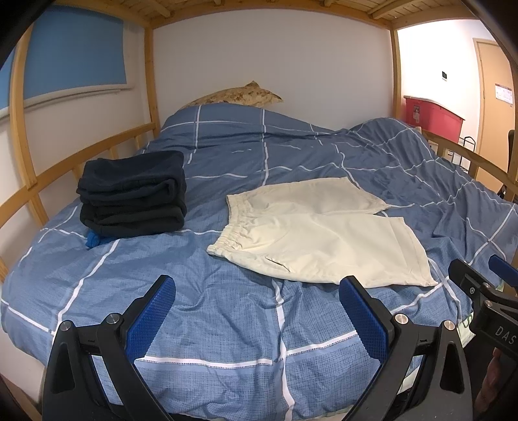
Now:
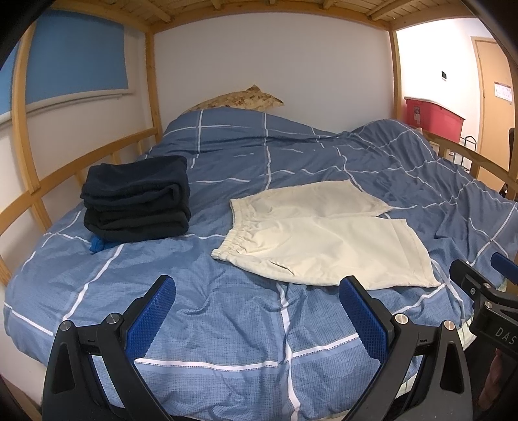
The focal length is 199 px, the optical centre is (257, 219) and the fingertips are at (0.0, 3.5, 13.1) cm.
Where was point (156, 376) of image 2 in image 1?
[150, 373]
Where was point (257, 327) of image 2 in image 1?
[251, 324]
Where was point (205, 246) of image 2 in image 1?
[200, 242]
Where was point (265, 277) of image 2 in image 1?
[260, 273]
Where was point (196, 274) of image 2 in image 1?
[192, 270]
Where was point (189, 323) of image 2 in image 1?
[183, 319]
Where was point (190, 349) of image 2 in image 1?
[184, 346]
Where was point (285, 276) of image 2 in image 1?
[280, 273]
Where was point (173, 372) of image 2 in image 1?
[167, 369]
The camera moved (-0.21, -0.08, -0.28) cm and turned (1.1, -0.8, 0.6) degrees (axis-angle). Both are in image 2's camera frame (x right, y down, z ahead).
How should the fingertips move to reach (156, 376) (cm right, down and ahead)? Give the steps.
Same point in image 1: (150, 373)
Lens distortion: too large to triangulate
Depth by eye: about 14.3 cm
Right of the camera: about -10.8 cm
Down from the camera: about 16.9 cm
Offset = (right, down, depth) - fingertips = (-10.8, 16.9, 14.3) - (0.0, 3.5, 13.1) = (-10.8, 13.4, 1.2) cm
If I closed now, would that point be between the fingertips? no
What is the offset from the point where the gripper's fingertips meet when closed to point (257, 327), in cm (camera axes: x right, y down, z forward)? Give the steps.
Same point in image 1: (251, 324)
Lens distortion: too large to triangulate
Depth by eye: about 21.0 cm
Right of the camera: about 0.0 cm
Down from the camera: about 12.7 cm
Offset = (right, down, depth) - fingertips = (0.0, 12.7, 21.0) - (0.0, 3.5, 13.1) = (0.0, 9.2, 7.9) cm
If I closed now, would that point be between the fingertips? no
